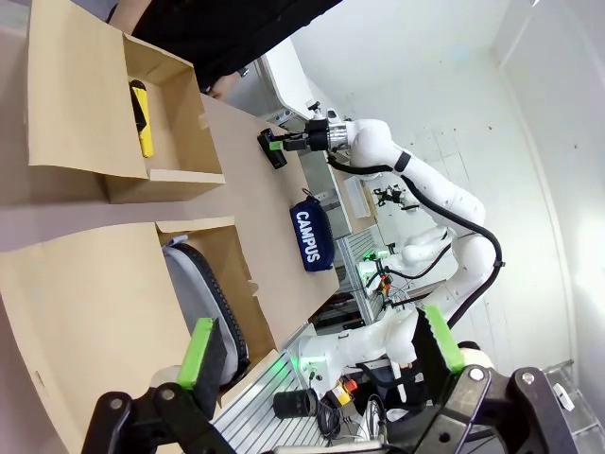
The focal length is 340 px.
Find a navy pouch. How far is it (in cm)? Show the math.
Pixel: (309, 218)
Edges: (305, 200), (323, 269)
Apparent size = √((323 - 305)² + (269 - 200)²) = 71 px
True size ≈ 21.1 cm
Depth = focal length · true size / apparent size = 340 · 21.1 / 71 = 101.0 cm
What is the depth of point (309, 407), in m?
0.855
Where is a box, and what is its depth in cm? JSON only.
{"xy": [82, 61], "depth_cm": 29.6}
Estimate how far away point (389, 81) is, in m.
3.235
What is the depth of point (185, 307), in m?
0.445
